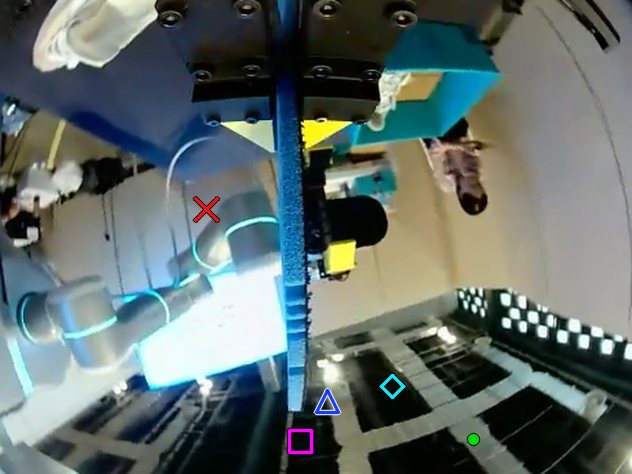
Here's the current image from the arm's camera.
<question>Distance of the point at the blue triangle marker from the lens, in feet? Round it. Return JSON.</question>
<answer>{"estimate_ft": 14}</answer>
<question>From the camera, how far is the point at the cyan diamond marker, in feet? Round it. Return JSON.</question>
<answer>{"estimate_ft": 14}</answer>
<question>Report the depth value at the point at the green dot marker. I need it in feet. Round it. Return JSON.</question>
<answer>{"estimate_ft": 8}</answer>
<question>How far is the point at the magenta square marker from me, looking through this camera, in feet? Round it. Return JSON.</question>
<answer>{"estimate_ft": 11}</answer>
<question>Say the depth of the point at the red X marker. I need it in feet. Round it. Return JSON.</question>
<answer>{"estimate_ft": 7}</answer>
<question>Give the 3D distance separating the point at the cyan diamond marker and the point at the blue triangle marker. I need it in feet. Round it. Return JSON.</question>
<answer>{"estimate_ft": 4}</answer>
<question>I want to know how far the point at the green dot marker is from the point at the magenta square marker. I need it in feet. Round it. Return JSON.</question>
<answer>{"estimate_ft": 9}</answer>
